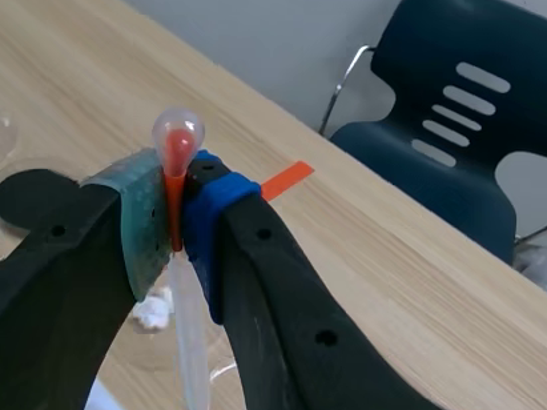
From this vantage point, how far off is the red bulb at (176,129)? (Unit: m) about 0.112 metres
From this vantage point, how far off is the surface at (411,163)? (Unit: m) about 1.146 metres
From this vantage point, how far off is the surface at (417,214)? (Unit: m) about 0.577 metres
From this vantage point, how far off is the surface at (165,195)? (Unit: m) about 0.115 metres
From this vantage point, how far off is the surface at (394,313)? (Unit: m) about 0.470 metres
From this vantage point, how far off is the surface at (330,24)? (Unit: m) about 1.139 metres
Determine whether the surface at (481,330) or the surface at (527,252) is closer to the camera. the surface at (481,330)
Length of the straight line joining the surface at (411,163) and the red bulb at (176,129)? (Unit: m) about 1.084 metres
